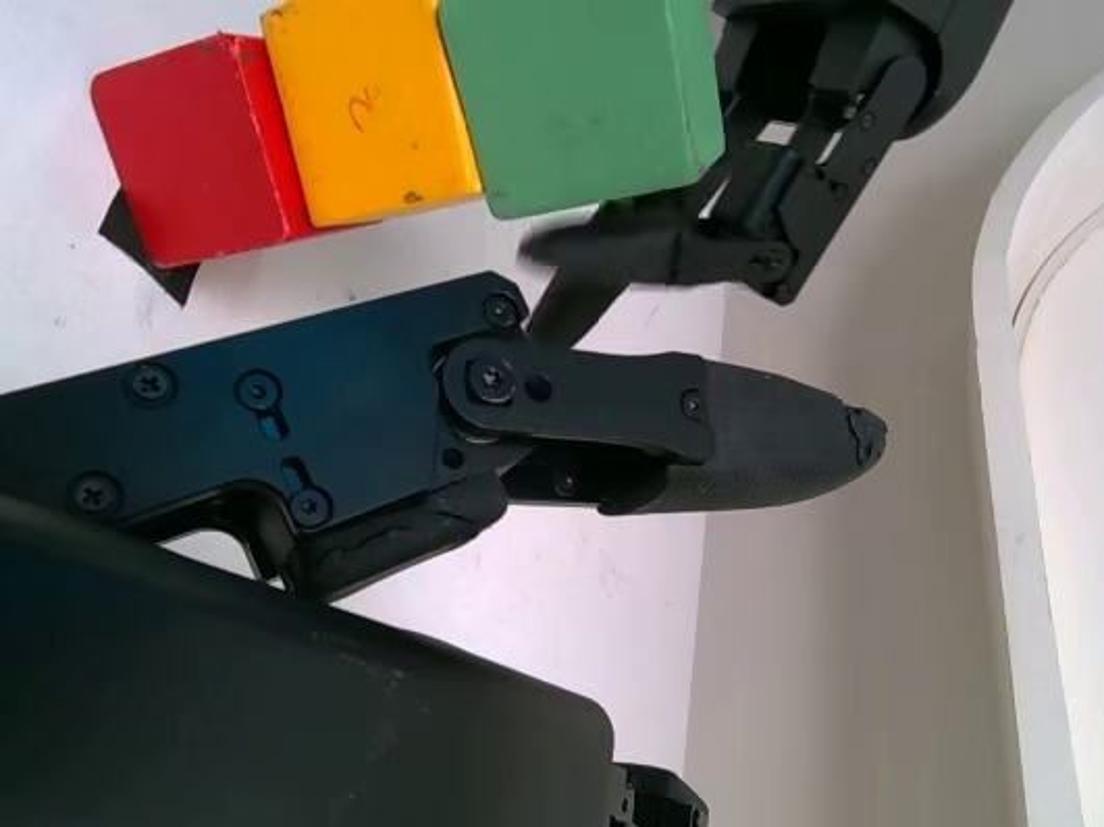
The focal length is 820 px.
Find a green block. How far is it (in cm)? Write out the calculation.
Position in the image: (589, 94)
Edge pixels: (464, 111), (714, 80)
Size in the image = √((714 − 464)² + (111 − 80)²) = 252 px
Actual size ≈ 5.5 cm
Depth = focal length × actual size ÷ size in the image = 820 × 5.5 ÷ 252 = 17.9 cm
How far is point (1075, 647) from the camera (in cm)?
58.4
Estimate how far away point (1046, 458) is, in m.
0.645
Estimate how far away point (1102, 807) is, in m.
0.539
